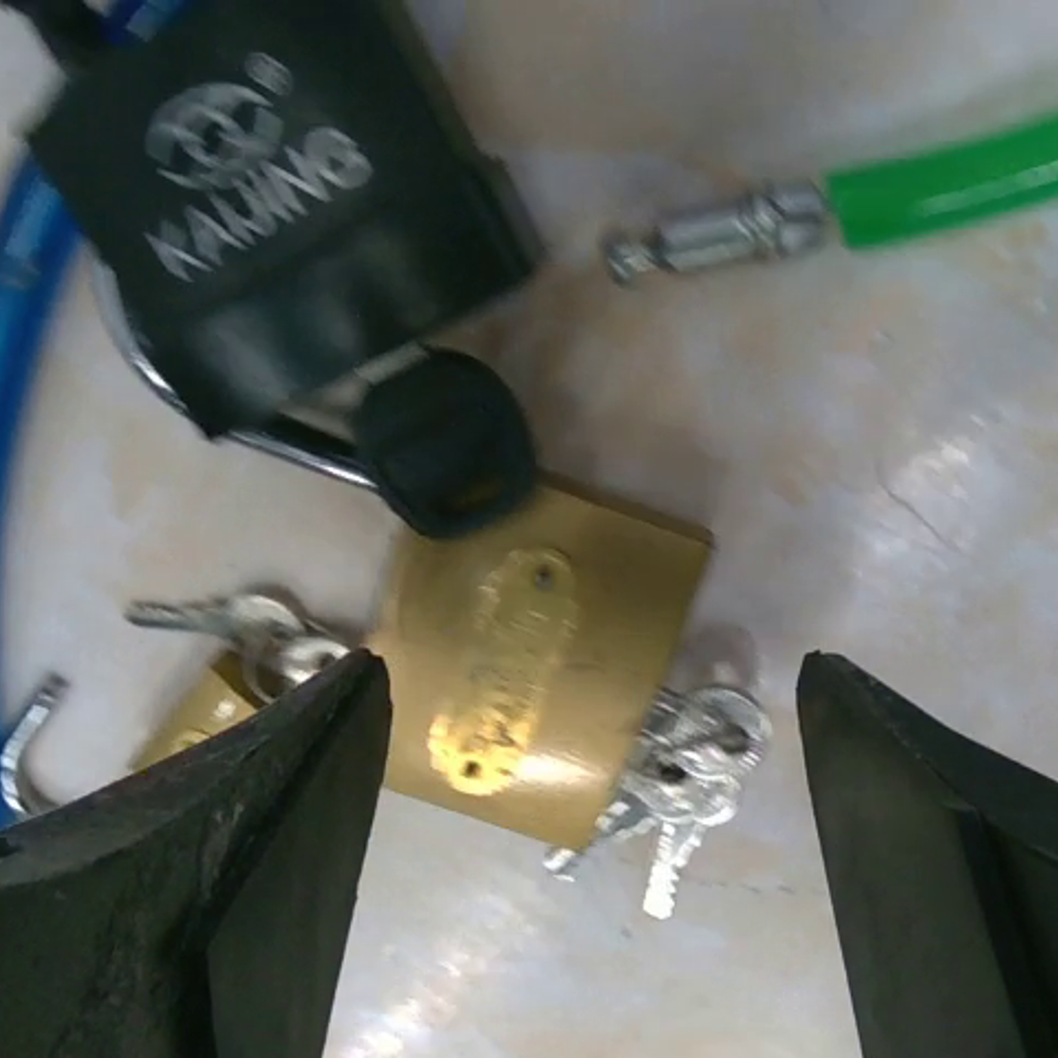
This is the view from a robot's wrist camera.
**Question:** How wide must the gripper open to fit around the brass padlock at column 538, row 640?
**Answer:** 1.8 inches

